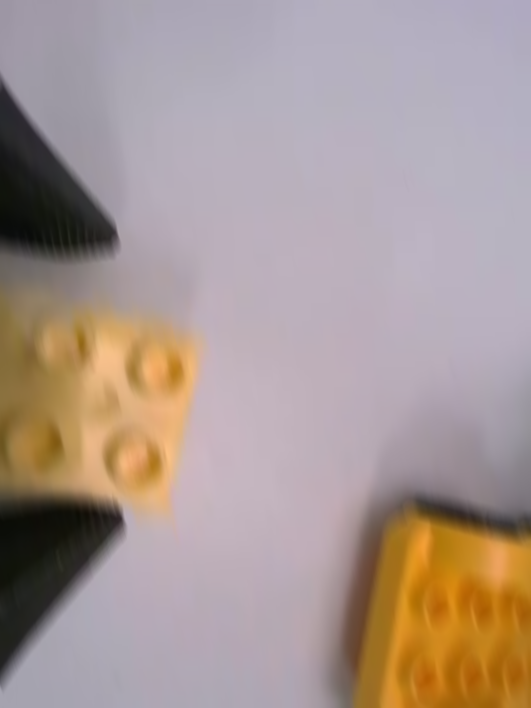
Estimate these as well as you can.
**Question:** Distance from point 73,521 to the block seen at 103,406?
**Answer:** about 20 mm

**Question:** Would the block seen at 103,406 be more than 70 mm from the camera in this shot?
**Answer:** yes

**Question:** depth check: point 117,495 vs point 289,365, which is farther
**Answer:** point 289,365

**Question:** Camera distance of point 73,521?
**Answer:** about 82 mm

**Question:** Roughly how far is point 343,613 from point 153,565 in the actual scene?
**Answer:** about 55 mm

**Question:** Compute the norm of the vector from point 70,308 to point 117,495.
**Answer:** about 33 mm

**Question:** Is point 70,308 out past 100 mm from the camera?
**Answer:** no

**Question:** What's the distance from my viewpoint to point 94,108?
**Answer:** about 106 mm

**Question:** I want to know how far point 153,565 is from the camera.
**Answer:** about 106 mm

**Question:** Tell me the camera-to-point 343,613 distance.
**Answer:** about 127 mm

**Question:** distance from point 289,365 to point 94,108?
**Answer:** about 72 mm

